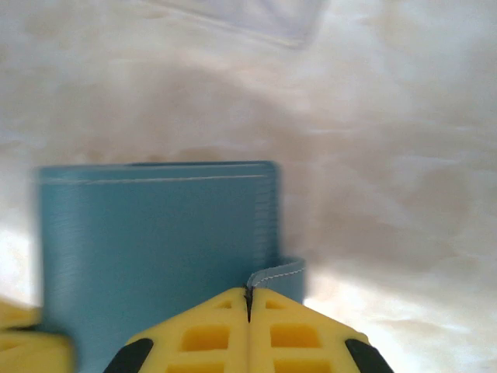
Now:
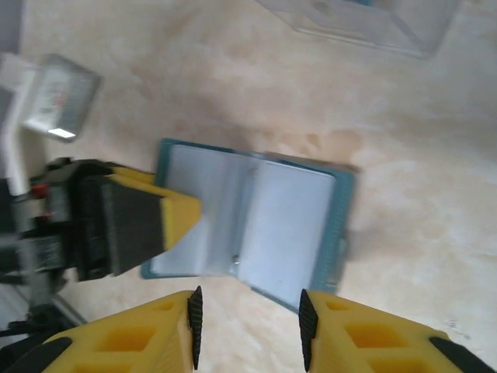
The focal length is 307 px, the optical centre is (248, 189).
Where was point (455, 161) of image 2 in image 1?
[344, 195]
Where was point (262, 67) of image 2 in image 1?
[78, 54]
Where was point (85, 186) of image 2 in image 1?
out of view
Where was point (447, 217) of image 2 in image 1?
[338, 273]
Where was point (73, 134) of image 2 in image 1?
moved
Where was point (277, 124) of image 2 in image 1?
[106, 141]
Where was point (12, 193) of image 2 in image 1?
out of view
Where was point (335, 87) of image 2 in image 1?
[182, 87]
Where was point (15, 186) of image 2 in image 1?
out of view
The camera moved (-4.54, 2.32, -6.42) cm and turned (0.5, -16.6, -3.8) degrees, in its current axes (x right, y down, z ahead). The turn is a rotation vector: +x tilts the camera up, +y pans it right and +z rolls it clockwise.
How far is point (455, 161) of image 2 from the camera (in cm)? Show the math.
In image 1: (344, 195)
Lens distortion: small
Without the rotation = (344, 195) rotated by (-0.5, 16.6, 3.8) degrees = (454, 209)
Parallax in y = 209 − 161 = 48 px
Pixels from centre = 209 − 189 = 20 px
Depth = (focal length × move down − pixels from centre × move ahead) / parallax = (307 × 2.32 − 20 × (-6.42)) / 48 = (712.24 − (-128.4)) / 48 = 840.64 / 48 = 17.5 cm
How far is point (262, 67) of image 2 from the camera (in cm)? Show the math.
In image 1: (78, 54)
Lens distortion: small
Without the rotation = (78, 54) rotated by (-0.5, 16.6, 3.8) degrees = (189, 64)
Parallax in x = 189 − 262 = -73 px
Pixels from centre = 189 − 248 = -59 px
Depth = (focal length × move right − pixels from centre × move ahead) / parallax = (307 × (-4.54) − (-59) × (-6.42)) / (-73) = (-1393.78 − 378.78) / (-73) = -1772.56 / (-73) = 24.3 cm
